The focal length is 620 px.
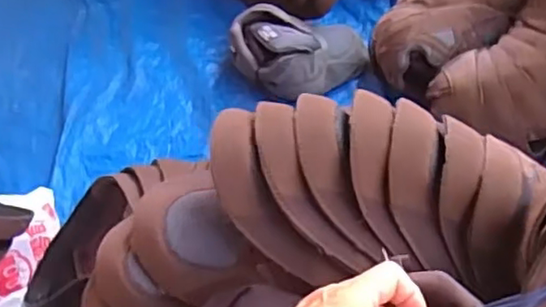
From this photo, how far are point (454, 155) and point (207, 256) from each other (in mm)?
210

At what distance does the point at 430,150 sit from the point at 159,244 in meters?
0.223

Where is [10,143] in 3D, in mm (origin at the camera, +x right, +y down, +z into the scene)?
(-425, -17, 1025)

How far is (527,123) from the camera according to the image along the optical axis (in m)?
0.898

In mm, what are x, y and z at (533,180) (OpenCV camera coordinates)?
(227, 24, 539)

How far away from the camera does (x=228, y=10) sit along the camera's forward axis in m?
1.212

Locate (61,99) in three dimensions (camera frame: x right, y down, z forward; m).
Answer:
(-0.364, -0.093, 1.084)

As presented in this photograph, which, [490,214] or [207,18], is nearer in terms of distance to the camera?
[490,214]

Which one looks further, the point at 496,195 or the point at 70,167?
the point at 70,167

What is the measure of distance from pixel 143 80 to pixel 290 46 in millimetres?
283

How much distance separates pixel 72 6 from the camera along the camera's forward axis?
122.0 cm

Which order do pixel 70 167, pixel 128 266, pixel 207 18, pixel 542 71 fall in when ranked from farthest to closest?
pixel 207 18 → pixel 70 167 → pixel 542 71 → pixel 128 266

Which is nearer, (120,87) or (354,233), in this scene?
(354,233)

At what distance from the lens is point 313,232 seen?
0.475m

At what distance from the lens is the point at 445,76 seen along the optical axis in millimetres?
933

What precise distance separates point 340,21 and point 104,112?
48.0 centimetres

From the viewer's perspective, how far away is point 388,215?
18.38 inches

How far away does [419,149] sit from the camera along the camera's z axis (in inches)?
18.14

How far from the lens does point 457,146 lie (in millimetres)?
465

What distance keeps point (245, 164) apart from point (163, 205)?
8.9cm

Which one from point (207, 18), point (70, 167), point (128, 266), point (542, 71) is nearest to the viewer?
point (128, 266)

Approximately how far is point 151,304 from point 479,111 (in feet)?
1.921

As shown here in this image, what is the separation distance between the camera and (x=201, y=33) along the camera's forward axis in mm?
1177
